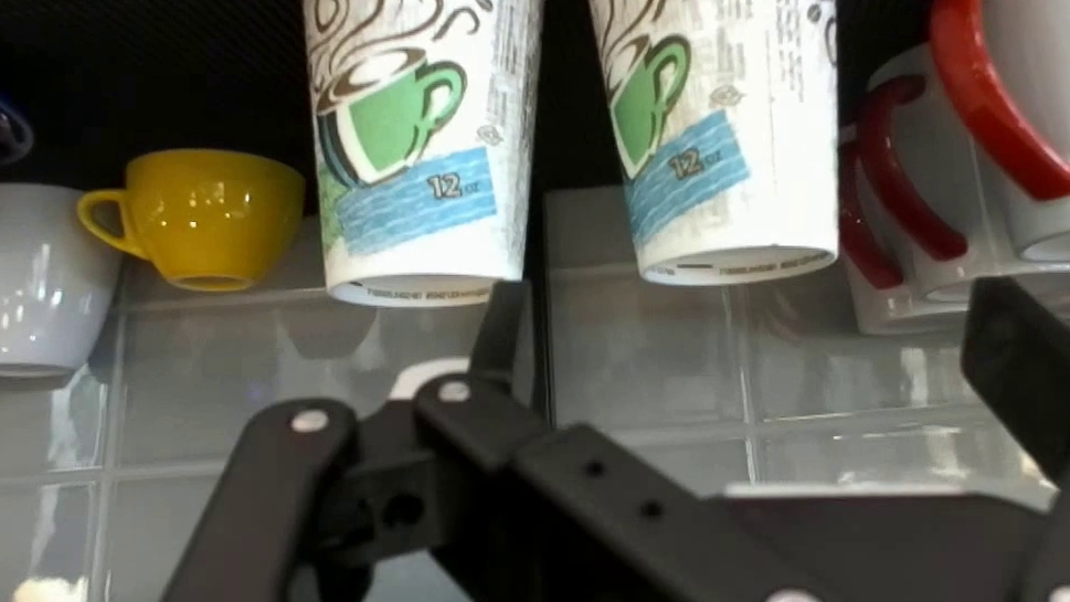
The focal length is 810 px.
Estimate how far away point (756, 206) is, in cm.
21.6
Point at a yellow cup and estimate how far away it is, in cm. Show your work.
Location: (210, 202)
Edges: (180, 286), (196, 149)
Size in pixels = √((196 - 180)² + (286 - 149)²) = 138 px
True size ≈ 7.7 cm
Distance from the camera = focal length × true size / size in pixels = 810 × 7.7 / 138 = 45.2 cm
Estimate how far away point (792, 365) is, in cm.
49.3
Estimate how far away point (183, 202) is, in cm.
42.5
